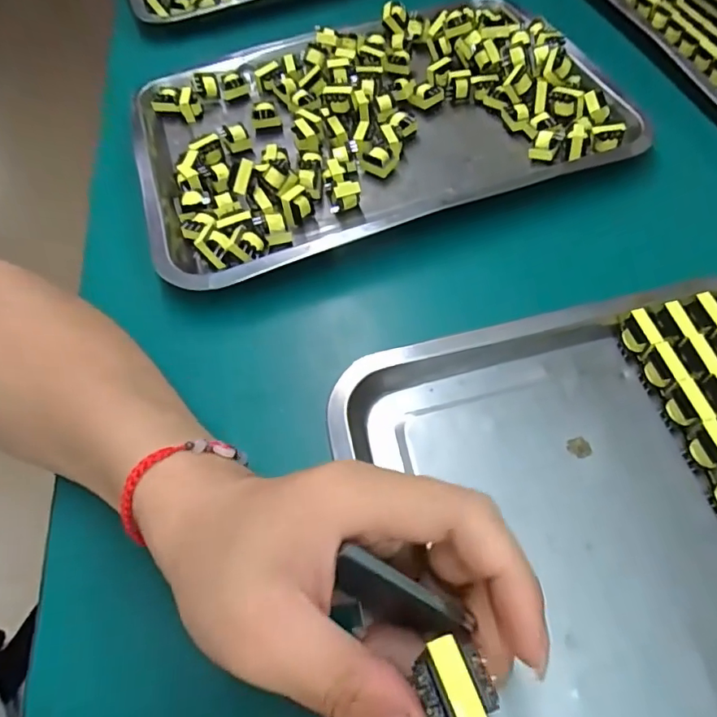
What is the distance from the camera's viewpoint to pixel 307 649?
0.153 meters

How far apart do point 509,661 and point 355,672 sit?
0.048 meters

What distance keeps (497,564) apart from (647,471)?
0.541ft

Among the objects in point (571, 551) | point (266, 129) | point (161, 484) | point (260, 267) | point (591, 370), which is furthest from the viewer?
point (266, 129)

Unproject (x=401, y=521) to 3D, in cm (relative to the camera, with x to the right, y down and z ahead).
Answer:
(1.4, 5.0, 15.7)

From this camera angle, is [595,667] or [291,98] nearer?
[595,667]

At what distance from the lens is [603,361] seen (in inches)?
11.63

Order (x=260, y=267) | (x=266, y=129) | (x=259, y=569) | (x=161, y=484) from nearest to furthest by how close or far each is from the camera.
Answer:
1. (x=259, y=569)
2. (x=161, y=484)
3. (x=260, y=267)
4. (x=266, y=129)

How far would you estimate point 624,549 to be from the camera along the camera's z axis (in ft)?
0.798

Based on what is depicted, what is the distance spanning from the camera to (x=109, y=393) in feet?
0.821

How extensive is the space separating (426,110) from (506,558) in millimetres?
410

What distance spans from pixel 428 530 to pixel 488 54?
0.421m

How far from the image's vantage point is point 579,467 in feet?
0.877

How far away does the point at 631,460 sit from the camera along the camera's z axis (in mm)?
265

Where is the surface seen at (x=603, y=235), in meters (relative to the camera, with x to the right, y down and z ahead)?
(0.197, -0.098, 0.390)

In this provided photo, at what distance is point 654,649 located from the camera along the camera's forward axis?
0.221m

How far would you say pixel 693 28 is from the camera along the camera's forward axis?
0.428 metres

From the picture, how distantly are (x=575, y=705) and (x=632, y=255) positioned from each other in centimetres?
32.7

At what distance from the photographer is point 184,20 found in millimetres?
559

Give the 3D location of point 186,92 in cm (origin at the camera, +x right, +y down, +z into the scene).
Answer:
(-14.9, -23.5, 46.2)

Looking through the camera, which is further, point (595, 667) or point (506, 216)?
point (506, 216)

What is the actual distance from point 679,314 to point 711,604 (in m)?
0.152

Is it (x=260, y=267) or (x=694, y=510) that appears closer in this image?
(x=694, y=510)
